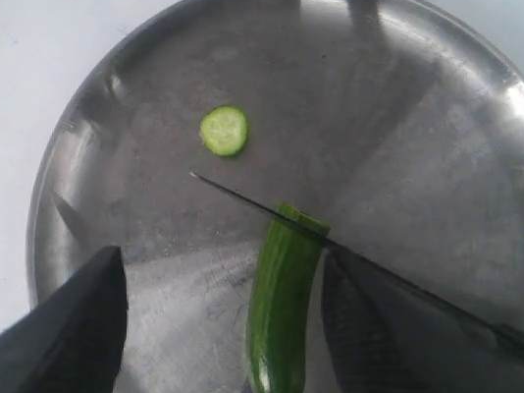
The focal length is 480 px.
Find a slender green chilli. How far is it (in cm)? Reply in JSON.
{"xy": [281, 323], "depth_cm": 19.6}
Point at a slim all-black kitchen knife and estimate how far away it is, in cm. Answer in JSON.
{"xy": [239, 196], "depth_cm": 23.2}
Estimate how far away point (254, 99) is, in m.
0.245
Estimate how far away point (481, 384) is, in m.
0.064
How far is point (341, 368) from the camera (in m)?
0.102
